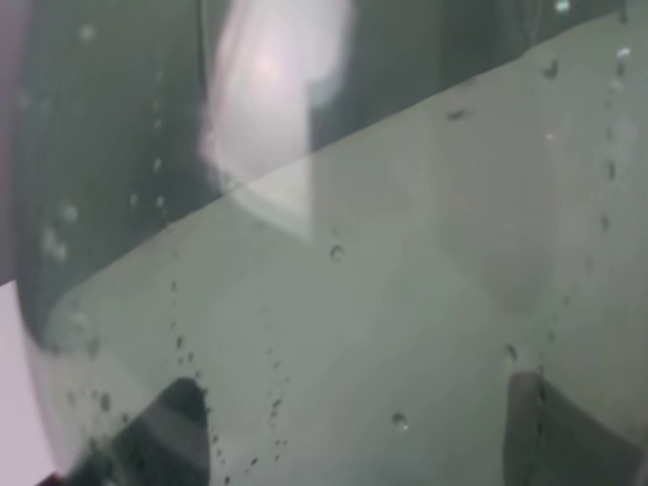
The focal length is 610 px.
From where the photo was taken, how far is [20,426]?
0.736 ft

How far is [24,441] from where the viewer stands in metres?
0.220
